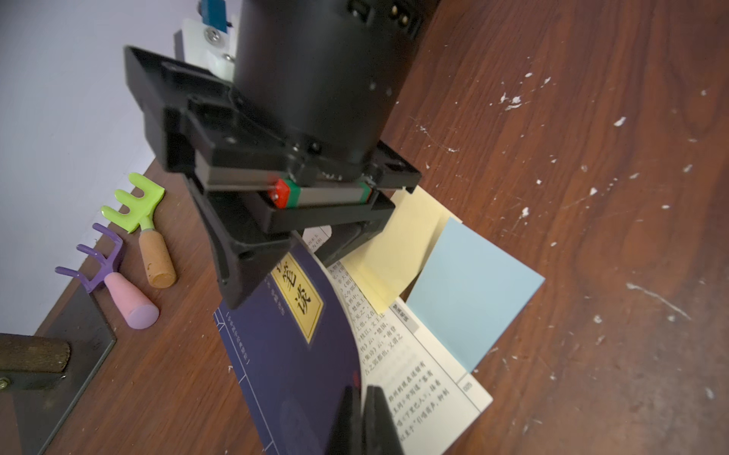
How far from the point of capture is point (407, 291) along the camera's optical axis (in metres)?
0.178

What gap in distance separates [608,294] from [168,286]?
1.185 feet

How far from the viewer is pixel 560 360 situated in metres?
0.136

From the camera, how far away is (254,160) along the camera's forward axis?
76 millimetres

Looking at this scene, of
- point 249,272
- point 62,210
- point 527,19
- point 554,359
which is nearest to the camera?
point 249,272

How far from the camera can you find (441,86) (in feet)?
0.756

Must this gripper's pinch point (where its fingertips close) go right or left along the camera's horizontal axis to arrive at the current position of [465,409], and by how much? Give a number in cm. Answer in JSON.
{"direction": "right", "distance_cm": 5.6}

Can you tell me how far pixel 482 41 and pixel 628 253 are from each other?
203mm

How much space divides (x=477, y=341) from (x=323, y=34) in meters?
0.157

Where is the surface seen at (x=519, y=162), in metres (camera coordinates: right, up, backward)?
(0.110, 0.054, -0.180)

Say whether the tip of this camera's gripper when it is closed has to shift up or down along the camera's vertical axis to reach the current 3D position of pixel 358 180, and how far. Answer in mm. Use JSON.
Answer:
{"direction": "up", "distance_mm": 77}

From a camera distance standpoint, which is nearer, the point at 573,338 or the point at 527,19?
the point at 573,338

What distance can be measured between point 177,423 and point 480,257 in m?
0.270

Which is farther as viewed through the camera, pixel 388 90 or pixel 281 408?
pixel 281 408

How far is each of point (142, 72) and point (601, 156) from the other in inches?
9.34

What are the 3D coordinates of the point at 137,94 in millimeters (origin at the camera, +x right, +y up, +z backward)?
(-80, 49, -89)

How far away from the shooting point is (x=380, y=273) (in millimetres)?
189

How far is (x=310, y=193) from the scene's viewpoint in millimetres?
95

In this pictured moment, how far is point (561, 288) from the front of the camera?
146mm

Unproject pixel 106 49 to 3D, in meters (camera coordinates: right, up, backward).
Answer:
(-0.371, 0.263, -0.367)

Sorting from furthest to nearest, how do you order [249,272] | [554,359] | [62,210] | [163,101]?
[62,210]
[554,359]
[249,272]
[163,101]

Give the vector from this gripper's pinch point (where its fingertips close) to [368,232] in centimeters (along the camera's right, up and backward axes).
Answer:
(0.2, 5.6, -5.5)

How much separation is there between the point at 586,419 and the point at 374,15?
184 mm

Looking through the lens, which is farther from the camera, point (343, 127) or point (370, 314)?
point (370, 314)

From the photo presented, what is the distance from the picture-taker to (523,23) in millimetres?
221

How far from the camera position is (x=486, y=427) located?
0.137 m

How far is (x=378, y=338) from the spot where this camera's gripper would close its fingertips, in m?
0.079
